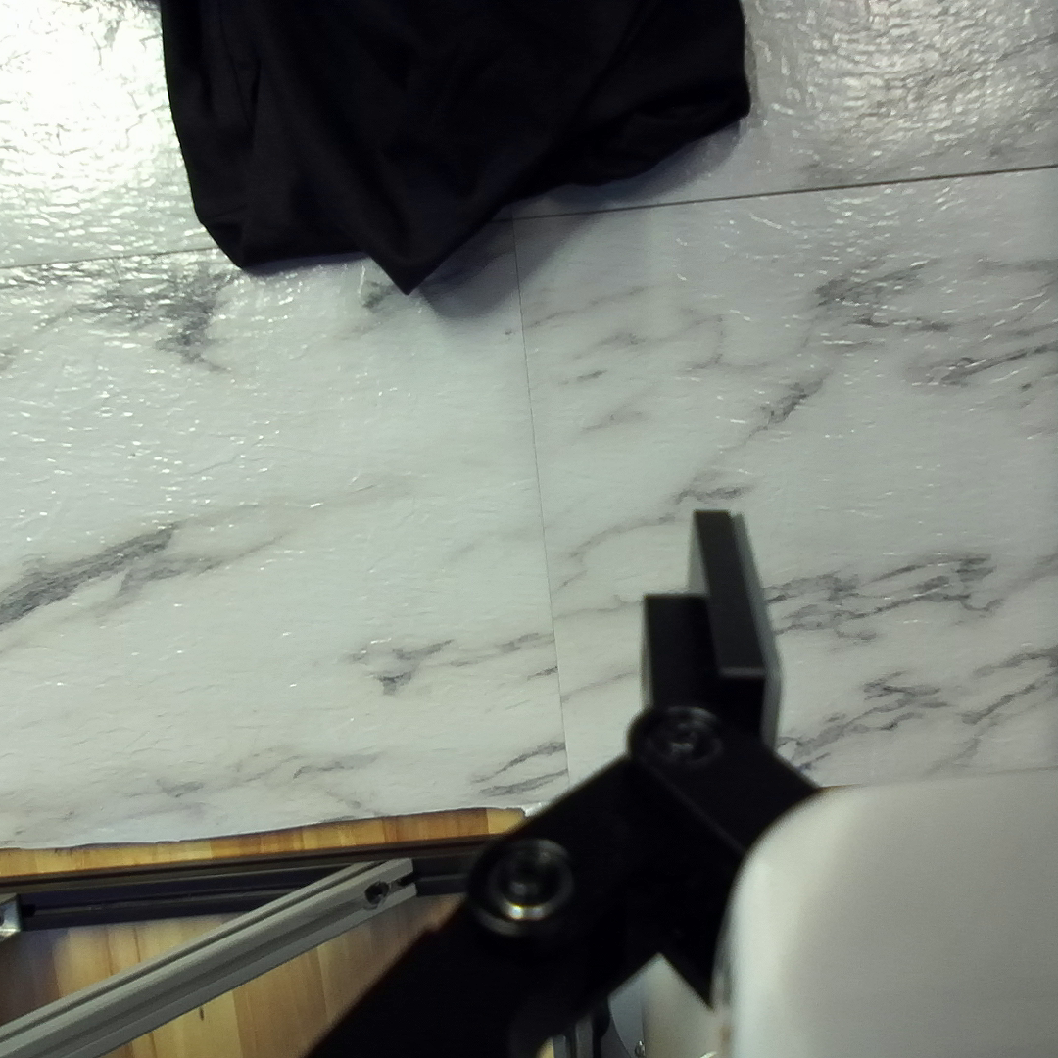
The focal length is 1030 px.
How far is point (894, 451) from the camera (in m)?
0.471
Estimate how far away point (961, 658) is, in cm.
48.7
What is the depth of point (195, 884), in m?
0.495
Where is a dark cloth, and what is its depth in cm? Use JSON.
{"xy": [379, 116], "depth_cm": 43.5}
